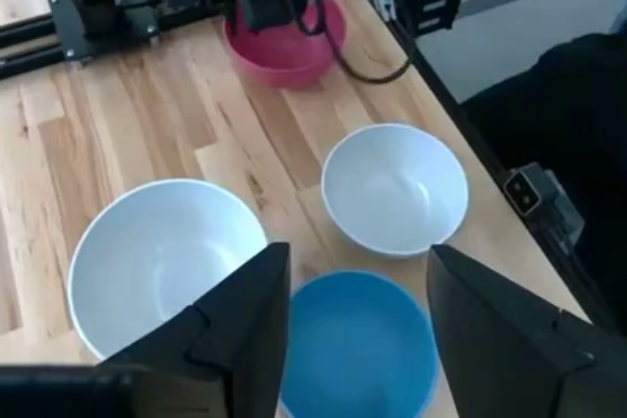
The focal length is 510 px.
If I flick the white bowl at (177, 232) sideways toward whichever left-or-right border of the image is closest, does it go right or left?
Left.
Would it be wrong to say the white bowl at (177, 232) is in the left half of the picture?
No.
